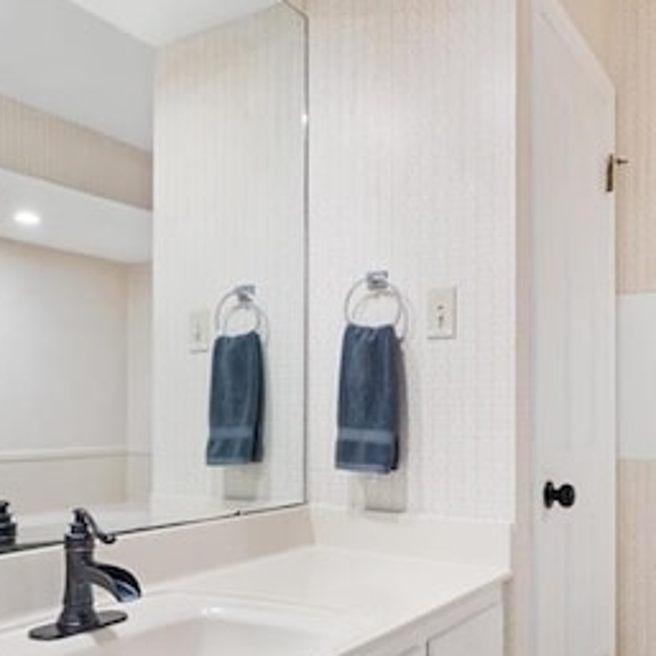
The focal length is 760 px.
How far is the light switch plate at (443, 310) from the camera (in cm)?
173.0
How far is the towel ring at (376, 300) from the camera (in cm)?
181.3
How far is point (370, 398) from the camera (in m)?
1.755
